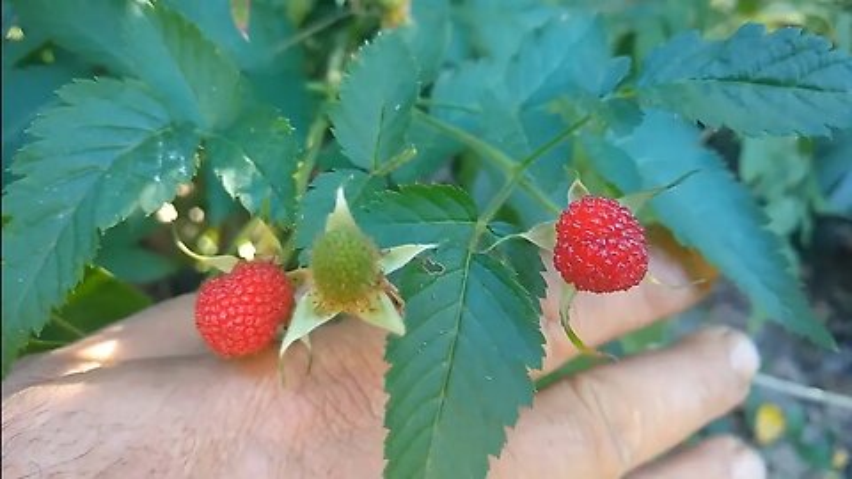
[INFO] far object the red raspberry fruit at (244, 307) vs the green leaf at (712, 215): The green leaf.
